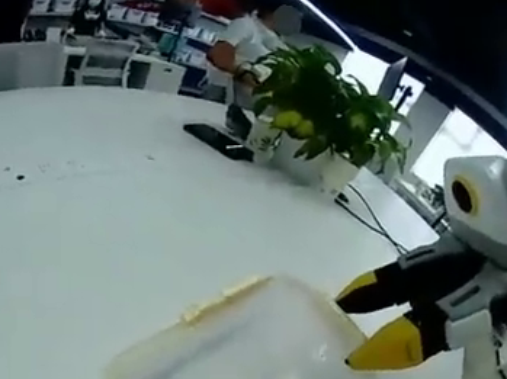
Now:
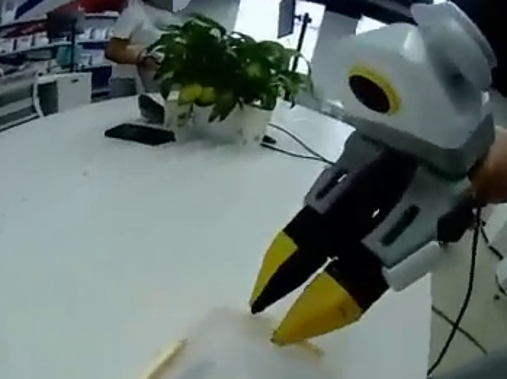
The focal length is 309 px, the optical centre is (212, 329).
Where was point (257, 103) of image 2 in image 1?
[347, 156]
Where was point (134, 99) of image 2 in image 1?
[223, 106]
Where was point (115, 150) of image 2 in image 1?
[188, 147]
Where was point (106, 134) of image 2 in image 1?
[185, 128]
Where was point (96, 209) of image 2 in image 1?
[149, 200]
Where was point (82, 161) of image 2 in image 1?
[151, 145]
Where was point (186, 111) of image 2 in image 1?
[272, 136]
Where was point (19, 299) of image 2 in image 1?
[25, 267]
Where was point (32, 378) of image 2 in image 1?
[4, 372]
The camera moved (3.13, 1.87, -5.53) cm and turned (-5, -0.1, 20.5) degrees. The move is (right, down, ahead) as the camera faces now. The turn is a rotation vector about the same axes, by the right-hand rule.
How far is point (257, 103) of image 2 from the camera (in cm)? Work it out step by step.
Match in image 1: (347, 156)
Lens distortion: too large to triangulate
Depth by eye ≈ 57.0 cm
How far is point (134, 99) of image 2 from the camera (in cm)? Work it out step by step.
Match in image 1: (223, 106)
Lens distortion: too large to triangulate
Depth by eye ≈ 94.8 cm
